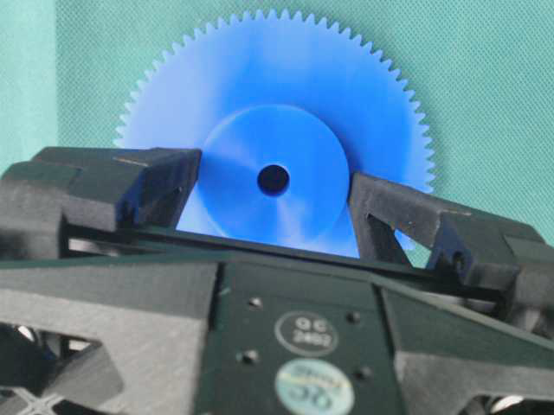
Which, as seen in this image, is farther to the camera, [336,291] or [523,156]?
[523,156]

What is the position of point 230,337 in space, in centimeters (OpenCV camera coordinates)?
(-0.6, 1.8, 8.3)

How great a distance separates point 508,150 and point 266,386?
17.1 centimetres

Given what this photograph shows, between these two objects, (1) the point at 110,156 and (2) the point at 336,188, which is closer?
(1) the point at 110,156

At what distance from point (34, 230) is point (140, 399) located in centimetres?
4.6

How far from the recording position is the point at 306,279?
9.9 cm

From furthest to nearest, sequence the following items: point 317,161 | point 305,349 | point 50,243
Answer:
point 317,161
point 50,243
point 305,349

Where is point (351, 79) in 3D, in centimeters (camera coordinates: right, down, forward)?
(2.6, -4.7, 19.2)

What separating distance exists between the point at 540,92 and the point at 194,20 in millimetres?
130

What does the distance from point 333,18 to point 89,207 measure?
0.418 ft

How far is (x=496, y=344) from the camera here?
9.4cm

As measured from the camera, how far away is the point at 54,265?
0.096m

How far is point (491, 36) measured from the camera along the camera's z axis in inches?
8.01

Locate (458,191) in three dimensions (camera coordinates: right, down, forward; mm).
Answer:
(72, -9, 218)

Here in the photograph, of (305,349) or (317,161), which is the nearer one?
(305,349)

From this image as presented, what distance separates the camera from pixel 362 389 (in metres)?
0.078

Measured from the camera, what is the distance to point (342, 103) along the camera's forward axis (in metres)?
0.194

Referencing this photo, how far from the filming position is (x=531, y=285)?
0.393ft

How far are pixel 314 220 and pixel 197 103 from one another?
57 millimetres

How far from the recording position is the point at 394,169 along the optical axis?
0.201 metres

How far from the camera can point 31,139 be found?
0.727ft

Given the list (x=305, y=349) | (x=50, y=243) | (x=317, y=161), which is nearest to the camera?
(x=305, y=349)

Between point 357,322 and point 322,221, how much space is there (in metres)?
0.103
